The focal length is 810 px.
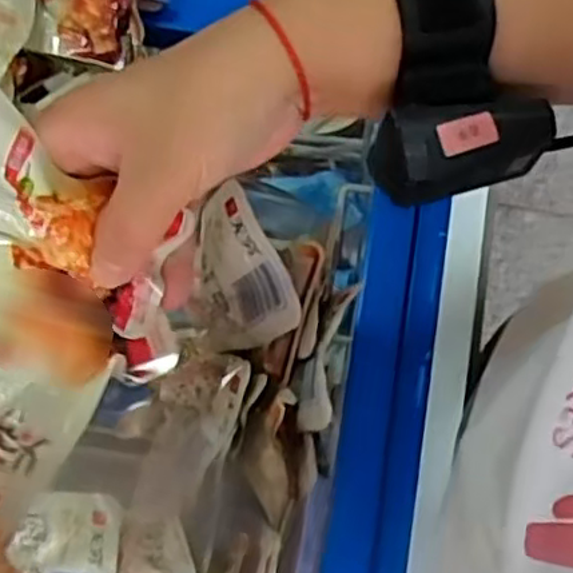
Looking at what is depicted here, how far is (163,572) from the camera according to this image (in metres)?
0.39

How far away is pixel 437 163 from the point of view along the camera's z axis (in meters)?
0.31

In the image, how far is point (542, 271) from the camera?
1331 mm

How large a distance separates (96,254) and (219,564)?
157 mm

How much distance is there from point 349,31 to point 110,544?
307 millimetres

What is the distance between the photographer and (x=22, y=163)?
30.3 centimetres

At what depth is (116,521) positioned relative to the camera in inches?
17.96

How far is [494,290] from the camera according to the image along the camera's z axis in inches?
53.28

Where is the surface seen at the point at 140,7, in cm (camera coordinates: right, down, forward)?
(-9.5, -18.2, 54.5)

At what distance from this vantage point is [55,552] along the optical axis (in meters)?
0.45

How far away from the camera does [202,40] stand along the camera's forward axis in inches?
12.01

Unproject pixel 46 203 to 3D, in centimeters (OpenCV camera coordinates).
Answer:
(-9.0, -3.1, 30.9)

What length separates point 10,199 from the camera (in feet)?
1.00

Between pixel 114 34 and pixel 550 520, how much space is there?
42.1 centimetres

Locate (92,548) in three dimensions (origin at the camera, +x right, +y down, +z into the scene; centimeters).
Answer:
(-10.6, 14.4, 44.0)

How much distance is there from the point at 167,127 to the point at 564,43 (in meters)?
0.16

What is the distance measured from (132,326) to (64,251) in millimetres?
50
